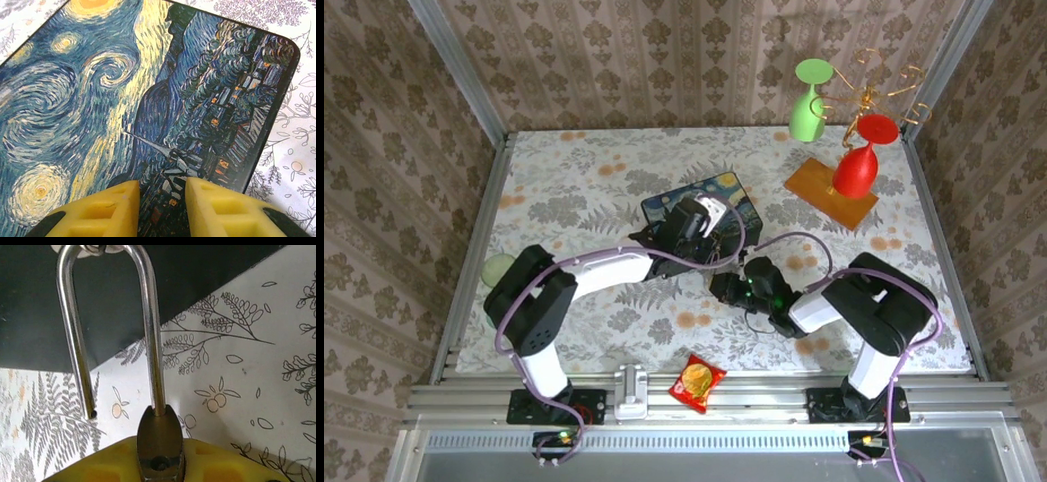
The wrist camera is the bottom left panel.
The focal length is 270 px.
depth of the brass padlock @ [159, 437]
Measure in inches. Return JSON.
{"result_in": 3.1}

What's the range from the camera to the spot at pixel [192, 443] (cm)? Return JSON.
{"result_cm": 8.6}

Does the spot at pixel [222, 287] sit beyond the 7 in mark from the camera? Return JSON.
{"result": false}

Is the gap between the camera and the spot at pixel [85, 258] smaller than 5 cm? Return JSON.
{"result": false}

